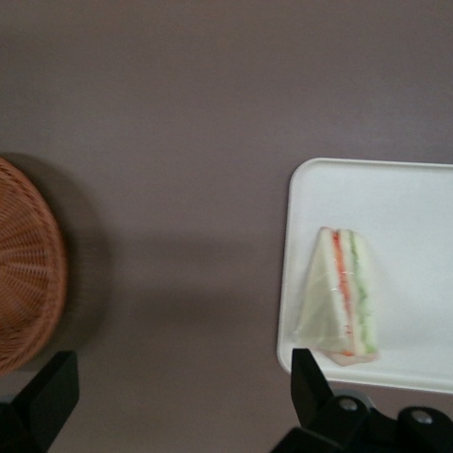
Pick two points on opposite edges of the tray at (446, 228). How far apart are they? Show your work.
Actual span ≈ 26.6 cm
Edges: (403, 387), (414, 163)
Span in the image = √((414 - 403)² + (387 - 163)²) = 224 px
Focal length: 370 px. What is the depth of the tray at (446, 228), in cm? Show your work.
Distance from the camera = focal length × actual span / span in the image = 370 × 26.6 / 224 = 43.9 cm
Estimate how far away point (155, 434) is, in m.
0.494
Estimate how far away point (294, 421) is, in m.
0.466
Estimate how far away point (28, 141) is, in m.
0.468
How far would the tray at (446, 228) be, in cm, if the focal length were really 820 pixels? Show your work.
Distance from the camera = focal length × actual span / span in the image = 820 × 26.6 / 224 = 97.4 cm
